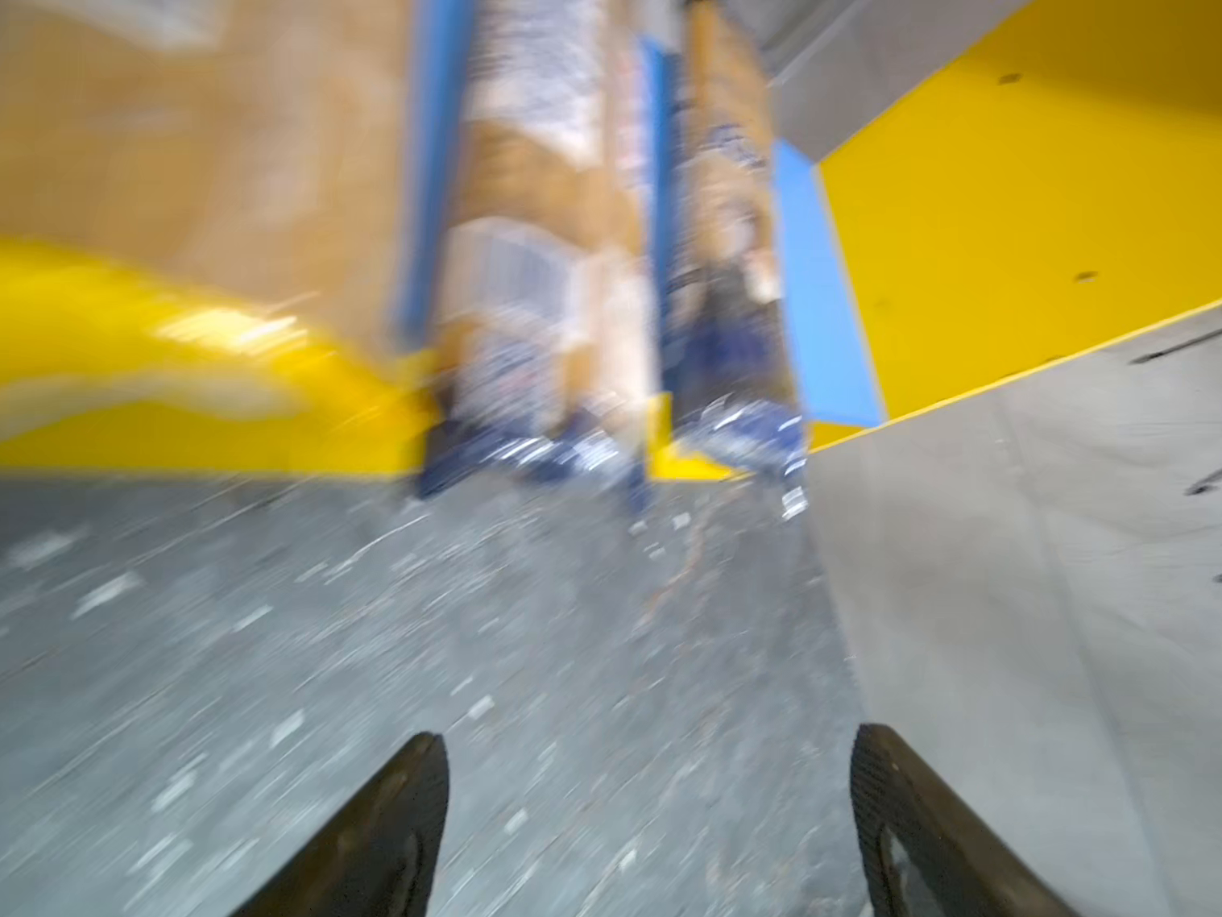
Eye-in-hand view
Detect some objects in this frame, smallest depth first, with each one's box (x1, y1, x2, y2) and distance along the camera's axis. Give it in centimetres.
- brown cardboard package: [435, 0, 653, 455], 15.4 cm
- brown cardboard package: [668, 0, 807, 516], 20.4 cm
- blue divider: [644, 38, 681, 346], 30.4 cm
- blue divider: [774, 140, 887, 427], 34.8 cm

